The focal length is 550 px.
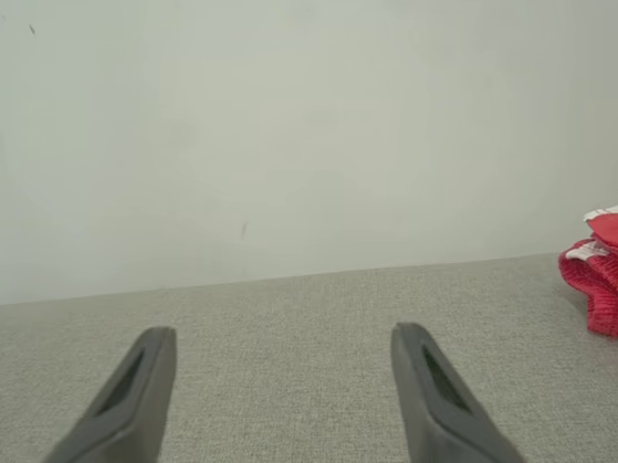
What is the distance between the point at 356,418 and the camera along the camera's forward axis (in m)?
0.28

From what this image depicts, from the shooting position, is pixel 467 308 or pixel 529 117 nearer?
pixel 467 308

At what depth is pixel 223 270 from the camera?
64.9 centimetres

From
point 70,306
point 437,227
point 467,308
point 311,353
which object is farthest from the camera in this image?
point 437,227

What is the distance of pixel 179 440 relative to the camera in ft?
0.91

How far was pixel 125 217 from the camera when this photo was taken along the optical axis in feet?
2.08

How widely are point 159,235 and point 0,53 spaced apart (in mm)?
253

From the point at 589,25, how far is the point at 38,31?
549 millimetres

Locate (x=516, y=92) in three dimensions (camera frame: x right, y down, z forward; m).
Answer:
(0.207, -0.138, 0.559)

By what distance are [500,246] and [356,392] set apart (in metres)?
0.37

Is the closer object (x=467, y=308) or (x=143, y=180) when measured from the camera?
(x=467, y=308)

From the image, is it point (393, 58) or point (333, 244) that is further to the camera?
point (333, 244)

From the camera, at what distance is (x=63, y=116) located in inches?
23.72

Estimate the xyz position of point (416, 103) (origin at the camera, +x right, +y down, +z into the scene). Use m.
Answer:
(0.109, -0.130, 0.570)

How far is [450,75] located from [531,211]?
6.71 inches

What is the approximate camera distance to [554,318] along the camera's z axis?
35.6 centimetres

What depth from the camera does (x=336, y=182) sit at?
1.982 ft

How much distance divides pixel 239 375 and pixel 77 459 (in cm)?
26.2

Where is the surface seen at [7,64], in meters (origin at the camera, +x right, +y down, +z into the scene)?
(-0.322, -0.178, 0.589)

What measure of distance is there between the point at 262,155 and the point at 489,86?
24.1cm

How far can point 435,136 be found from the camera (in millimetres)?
579

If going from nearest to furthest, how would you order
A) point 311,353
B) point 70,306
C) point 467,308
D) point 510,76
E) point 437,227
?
point 311,353, point 467,308, point 70,306, point 510,76, point 437,227

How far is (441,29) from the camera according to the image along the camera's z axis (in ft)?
1.79
